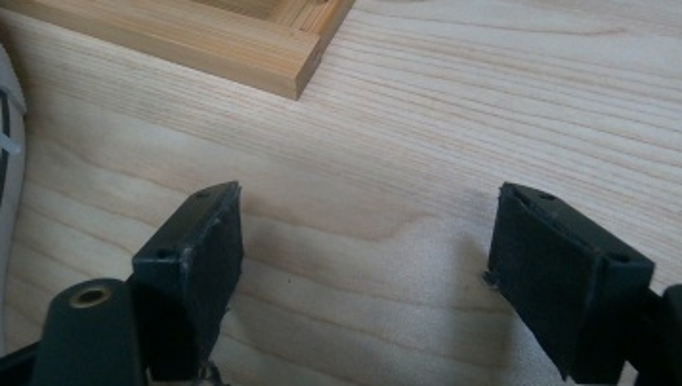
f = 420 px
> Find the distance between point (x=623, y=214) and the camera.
Approximately 12 cm.
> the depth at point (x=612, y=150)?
Approximately 13 cm.
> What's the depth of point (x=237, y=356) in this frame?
Approximately 10 cm.
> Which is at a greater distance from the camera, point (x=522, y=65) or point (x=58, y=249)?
Point (x=522, y=65).
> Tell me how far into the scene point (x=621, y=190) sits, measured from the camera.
Approximately 12 cm.
